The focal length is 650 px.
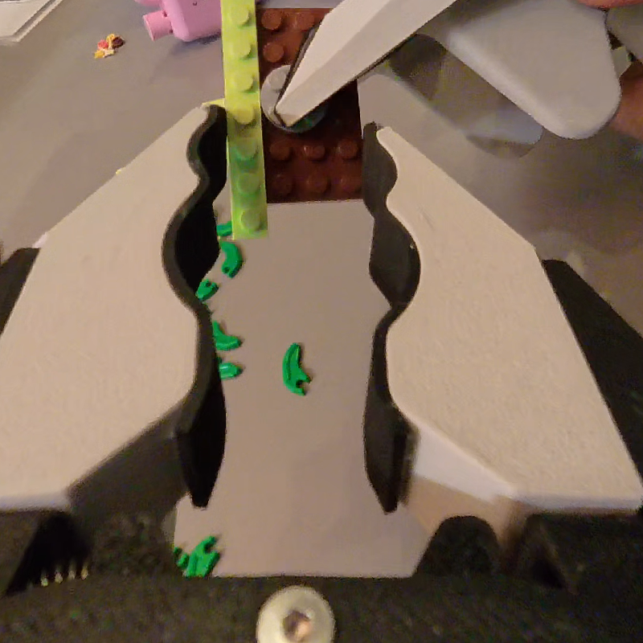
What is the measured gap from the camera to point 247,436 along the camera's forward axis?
224mm

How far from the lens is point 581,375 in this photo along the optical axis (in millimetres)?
80

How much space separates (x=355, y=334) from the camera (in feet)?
0.748

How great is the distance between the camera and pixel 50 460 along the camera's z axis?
70mm

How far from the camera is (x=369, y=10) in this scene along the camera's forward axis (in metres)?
0.129

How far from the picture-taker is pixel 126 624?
5.6 centimetres
